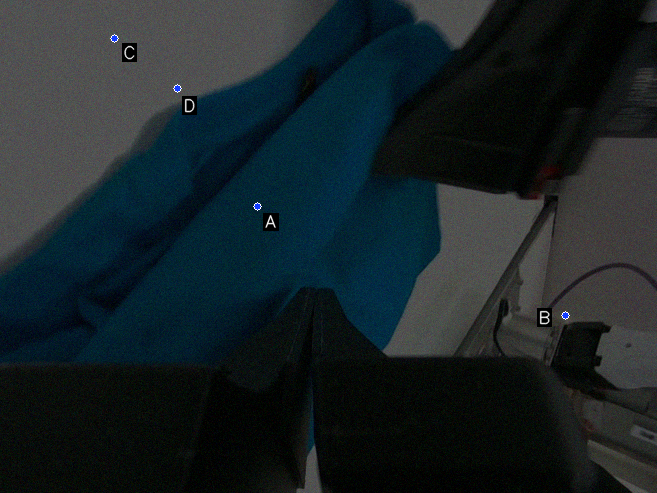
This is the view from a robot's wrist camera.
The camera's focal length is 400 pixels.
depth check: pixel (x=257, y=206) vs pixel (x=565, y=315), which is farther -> pixel (x=565, y=315)
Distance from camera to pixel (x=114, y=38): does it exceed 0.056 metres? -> yes
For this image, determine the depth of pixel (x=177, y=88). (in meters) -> 0.15
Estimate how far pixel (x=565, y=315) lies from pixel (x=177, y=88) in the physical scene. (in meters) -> 0.97
